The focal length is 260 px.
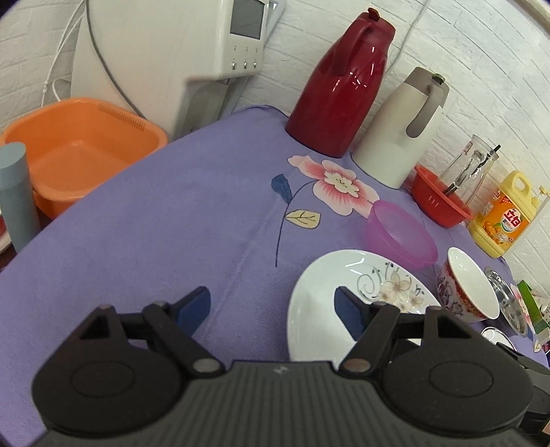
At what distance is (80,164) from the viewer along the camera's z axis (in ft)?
1.323

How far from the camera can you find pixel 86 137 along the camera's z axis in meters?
0.435

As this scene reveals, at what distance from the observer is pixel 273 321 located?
172 millimetres

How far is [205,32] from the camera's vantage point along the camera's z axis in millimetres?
323

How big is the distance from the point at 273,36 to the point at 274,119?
24.1 centimetres

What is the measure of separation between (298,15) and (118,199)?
58.0cm

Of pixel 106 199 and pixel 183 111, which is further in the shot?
pixel 183 111

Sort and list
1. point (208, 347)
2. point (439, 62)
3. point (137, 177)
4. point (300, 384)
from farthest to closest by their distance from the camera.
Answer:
point (439, 62)
point (137, 177)
point (208, 347)
point (300, 384)

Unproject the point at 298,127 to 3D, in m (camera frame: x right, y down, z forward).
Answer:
(0.028, -0.194, 0.465)

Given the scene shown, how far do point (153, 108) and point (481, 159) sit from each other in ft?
2.238

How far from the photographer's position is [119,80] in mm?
397

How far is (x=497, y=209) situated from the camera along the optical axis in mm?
491

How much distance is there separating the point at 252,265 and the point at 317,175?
0.215m

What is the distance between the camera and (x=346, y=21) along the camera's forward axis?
0.438 m

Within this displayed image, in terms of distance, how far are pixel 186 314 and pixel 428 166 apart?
0.672 m

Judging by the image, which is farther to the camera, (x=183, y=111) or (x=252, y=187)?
(x=183, y=111)

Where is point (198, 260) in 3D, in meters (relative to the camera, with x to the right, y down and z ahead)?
(-0.064, 0.023, 0.183)

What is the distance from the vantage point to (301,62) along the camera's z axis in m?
0.524

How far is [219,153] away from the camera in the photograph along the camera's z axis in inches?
12.02

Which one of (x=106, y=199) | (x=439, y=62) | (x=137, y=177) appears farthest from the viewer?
(x=439, y=62)

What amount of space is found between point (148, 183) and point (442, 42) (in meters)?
0.671

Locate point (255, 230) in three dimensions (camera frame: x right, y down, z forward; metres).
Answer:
(-0.025, 0.002, 0.232)

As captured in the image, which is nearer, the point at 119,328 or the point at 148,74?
the point at 119,328
